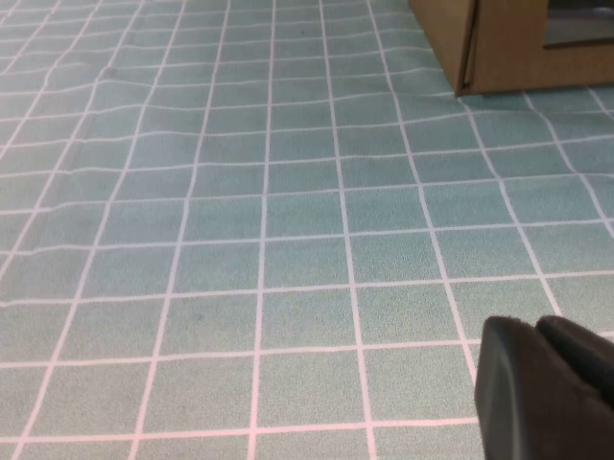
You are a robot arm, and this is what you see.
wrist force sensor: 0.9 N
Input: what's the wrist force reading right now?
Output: 0.9 N
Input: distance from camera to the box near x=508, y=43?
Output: 0.387 m
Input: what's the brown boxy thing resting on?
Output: It's resting on the green surface with the pale grid lines.
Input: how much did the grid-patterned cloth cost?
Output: Can't tell the cloth's price from a photo.
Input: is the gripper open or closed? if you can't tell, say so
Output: can't tell, only part of it shows
